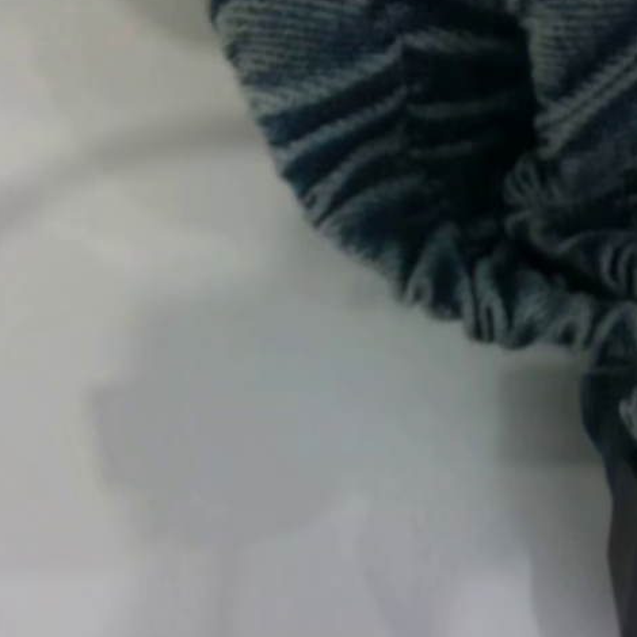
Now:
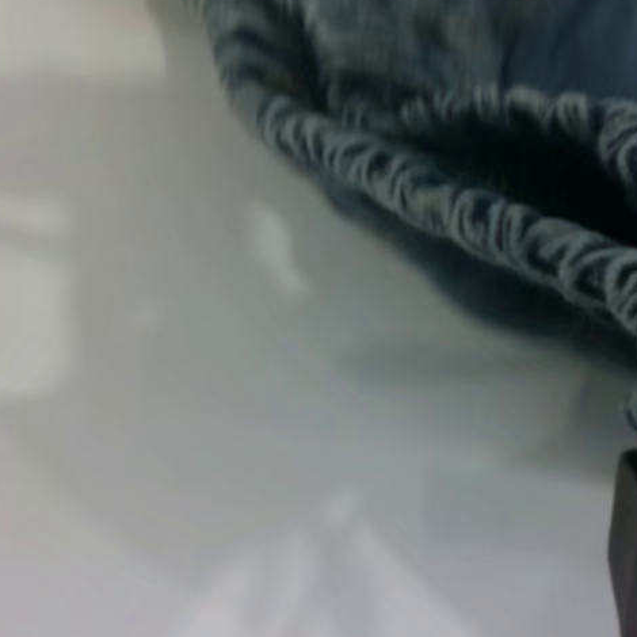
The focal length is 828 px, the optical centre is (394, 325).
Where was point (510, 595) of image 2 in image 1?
out of view
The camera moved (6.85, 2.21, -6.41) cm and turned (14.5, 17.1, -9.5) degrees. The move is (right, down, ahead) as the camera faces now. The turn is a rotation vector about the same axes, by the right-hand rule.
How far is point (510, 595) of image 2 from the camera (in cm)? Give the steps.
Match in image 1: out of view, so can't triangulate
Depth by eye ≈ 24.5 cm
